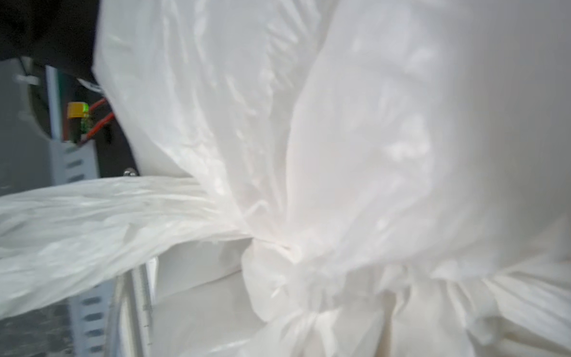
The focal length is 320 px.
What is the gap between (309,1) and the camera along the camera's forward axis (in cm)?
6.9

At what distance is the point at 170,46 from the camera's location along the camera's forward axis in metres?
0.092

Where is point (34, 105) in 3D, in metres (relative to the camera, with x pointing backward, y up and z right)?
(-0.307, 0.052, -0.196)

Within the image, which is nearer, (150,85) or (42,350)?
(150,85)

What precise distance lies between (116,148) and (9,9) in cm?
9.8

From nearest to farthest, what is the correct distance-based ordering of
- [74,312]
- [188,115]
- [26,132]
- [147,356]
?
1. [188,115]
2. [147,356]
3. [74,312]
4. [26,132]

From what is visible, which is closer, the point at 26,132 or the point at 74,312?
the point at 74,312

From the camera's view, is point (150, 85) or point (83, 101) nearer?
point (150, 85)

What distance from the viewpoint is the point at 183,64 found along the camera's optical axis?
90 mm

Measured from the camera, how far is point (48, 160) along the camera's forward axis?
0.294 metres

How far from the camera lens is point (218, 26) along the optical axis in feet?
0.272

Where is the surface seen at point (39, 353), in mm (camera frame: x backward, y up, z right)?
(-279, -129, -188)

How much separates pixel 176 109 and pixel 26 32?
0.131 meters

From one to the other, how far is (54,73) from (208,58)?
27.5cm

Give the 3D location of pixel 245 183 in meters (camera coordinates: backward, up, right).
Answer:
(-0.084, -0.002, -0.009)

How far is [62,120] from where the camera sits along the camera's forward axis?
0.954 ft

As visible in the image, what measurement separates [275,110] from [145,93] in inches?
1.82

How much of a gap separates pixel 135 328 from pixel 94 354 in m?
0.043

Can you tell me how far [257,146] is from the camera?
8.0 cm

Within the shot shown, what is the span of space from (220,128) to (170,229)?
0.150ft

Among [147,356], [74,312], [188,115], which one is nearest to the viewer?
[188,115]

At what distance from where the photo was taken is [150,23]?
0.099 meters

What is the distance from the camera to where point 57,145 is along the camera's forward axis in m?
0.291
